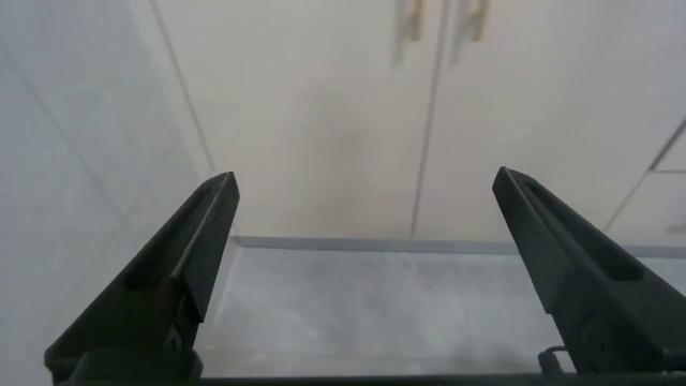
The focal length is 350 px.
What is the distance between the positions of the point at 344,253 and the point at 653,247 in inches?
27.58

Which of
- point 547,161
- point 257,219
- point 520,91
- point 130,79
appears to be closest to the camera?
point 130,79

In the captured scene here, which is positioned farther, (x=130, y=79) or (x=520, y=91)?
(x=520, y=91)

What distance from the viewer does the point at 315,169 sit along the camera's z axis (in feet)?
2.086

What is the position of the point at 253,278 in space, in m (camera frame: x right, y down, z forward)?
(-0.208, 0.191, 0.822)

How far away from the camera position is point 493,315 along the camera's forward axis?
754 mm

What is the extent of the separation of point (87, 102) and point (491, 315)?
79.3cm

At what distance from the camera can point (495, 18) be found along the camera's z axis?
1.502ft

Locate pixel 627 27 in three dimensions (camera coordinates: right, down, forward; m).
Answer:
(0.376, -0.223, 0.462)

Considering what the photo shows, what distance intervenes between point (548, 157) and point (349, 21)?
41.0 centimetres

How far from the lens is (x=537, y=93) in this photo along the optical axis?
52.9 cm

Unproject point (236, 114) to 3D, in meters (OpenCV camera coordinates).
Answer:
(-0.170, -0.131, 0.563)

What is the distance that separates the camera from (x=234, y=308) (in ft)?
2.524

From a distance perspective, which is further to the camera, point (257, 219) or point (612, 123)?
point (257, 219)

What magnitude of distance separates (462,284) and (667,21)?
0.572m

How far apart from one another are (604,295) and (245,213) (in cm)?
69.1

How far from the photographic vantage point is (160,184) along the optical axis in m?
0.523

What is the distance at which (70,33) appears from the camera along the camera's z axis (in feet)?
1.188

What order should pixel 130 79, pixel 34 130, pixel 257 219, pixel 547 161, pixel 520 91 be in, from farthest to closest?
pixel 257 219 > pixel 547 161 > pixel 520 91 > pixel 130 79 > pixel 34 130

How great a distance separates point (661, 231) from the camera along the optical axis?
73.0 cm

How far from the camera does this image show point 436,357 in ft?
2.270

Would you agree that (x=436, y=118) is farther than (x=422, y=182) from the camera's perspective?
No

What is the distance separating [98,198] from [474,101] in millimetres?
527
